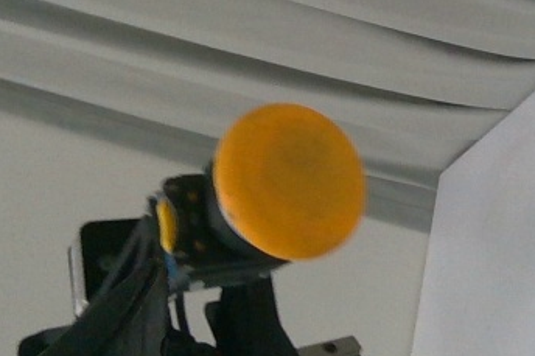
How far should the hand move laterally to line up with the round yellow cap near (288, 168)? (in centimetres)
2.2 centimetres to the left
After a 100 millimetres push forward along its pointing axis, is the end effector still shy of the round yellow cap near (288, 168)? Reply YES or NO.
NO
